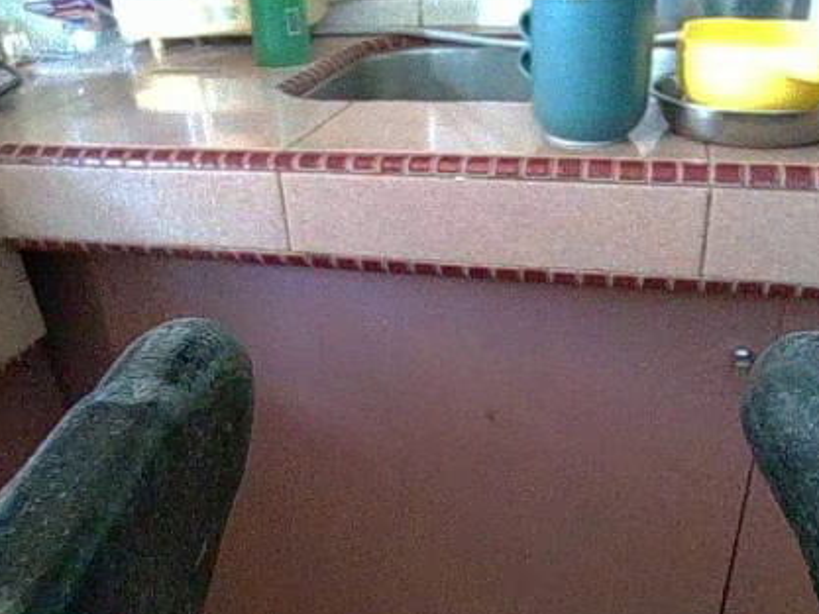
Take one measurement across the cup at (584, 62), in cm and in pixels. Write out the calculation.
Actual size ≈ 7.8 cm
Endpoints: (527, 60), (651, 65)
Size in pixels = √((651 - 527)² + (65 - 60)²) = 124 px
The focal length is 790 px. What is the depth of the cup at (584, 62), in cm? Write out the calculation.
Distance = focal length · actual size / size in pixels = 790 · 7.8 / 124 = 49.7 cm
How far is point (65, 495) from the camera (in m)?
0.064
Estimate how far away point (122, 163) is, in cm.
56.2
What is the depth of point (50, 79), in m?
0.822
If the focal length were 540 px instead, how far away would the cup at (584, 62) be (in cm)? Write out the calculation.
Distance = focal length · actual size / size in pixels = 540 · 7.8 / 124 = 34.0 cm
